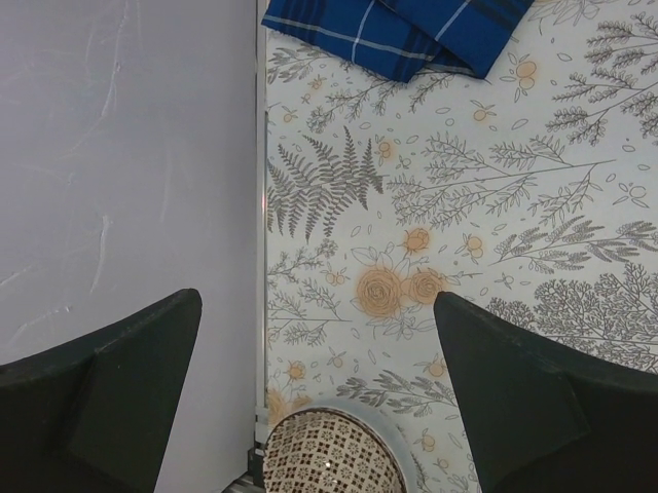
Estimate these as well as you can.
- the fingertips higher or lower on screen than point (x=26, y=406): Higher
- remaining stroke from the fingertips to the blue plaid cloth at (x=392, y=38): 25.4 centimeters
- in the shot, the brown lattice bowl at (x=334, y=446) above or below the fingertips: Below
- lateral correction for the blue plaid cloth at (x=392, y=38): Right 5.7 centimeters
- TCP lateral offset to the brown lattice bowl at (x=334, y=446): Right 1.2 centimeters
